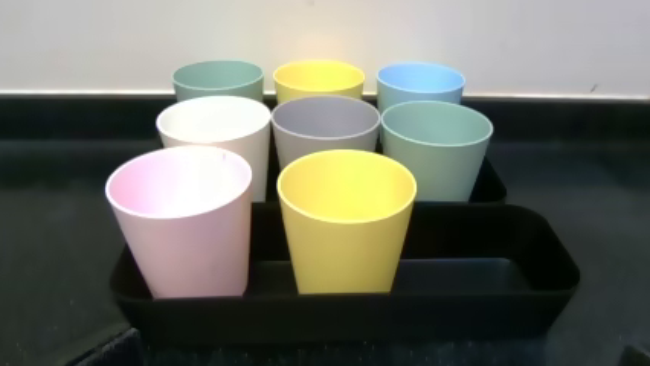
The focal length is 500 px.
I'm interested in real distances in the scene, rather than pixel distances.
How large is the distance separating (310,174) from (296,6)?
10.68 inches

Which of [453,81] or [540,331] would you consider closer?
[540,331]

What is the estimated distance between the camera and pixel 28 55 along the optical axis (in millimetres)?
536

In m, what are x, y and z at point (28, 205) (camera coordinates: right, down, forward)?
(-0.255, 0.020, 0.438)

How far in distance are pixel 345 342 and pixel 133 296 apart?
5.05 inches

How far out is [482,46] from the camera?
1.724 feet

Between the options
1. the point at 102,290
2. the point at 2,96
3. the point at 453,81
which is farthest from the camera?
the point at 2,96

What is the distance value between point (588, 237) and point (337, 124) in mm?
223

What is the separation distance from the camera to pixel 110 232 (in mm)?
401

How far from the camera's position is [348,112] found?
38.3cm

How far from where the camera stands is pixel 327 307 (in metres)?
0.276

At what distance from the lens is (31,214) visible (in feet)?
1.395

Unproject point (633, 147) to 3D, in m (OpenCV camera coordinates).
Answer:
(0.351, -0.041, 0.543)

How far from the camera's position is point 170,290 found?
0.918 ft

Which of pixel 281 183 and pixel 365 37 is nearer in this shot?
pixel 281 183

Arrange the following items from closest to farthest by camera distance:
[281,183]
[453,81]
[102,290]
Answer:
[281,183], [102,290], [453,81]

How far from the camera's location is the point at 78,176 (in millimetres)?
483

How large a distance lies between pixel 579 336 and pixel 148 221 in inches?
10.35

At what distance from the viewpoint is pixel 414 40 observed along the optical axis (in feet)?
1.718

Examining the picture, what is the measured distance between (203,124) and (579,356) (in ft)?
0.979

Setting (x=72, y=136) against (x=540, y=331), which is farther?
(x=72, y=136)

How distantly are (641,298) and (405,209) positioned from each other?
0.661 feet

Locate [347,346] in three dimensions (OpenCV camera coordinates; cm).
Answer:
(1.4, 9.9, 29.2)
